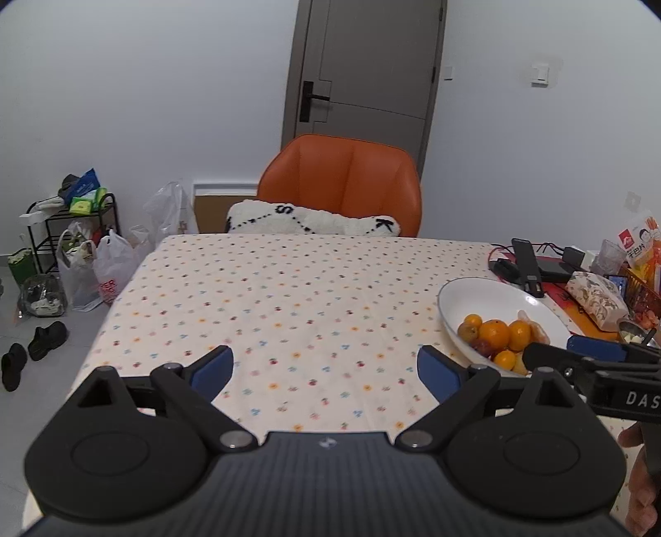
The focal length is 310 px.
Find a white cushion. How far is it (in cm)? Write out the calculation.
Pixel: (310, 221)
Edges: (227, 216), (395, 220)
Span in the image = √((395 - 227)² + (220 - 216)²) = 168 px
Actual span ≈ 46.0 cm
Distance = focal length × actual span / span in the image = 310 × 46.0 / 168 = 84.9 cm
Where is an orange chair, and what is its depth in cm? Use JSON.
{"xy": [343, 182], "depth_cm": 88.6}
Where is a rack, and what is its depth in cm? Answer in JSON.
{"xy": [70, 223], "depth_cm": 129.0}
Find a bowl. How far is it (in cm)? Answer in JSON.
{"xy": [450, 298], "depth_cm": 38.0}
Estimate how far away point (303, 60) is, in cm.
133.7
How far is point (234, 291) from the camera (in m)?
0.388
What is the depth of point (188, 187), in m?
1.555
